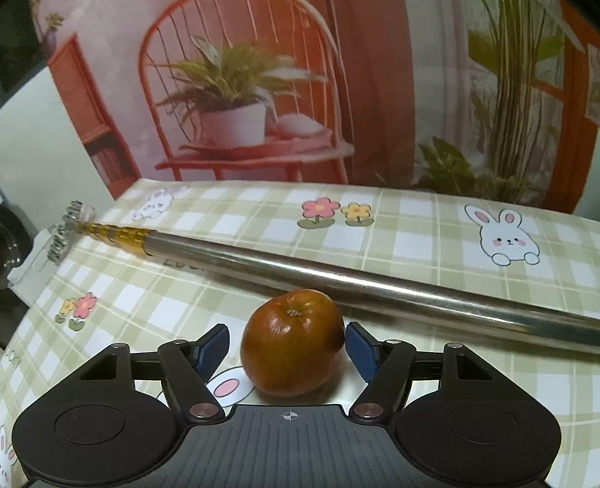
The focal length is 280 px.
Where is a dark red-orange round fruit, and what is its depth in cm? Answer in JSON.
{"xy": [291, 344], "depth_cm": 14.5}
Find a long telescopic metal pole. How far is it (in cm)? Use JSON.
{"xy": [338, 276], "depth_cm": 20.4}
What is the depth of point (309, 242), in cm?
27.8
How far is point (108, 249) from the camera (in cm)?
35.4
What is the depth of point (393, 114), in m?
0.41
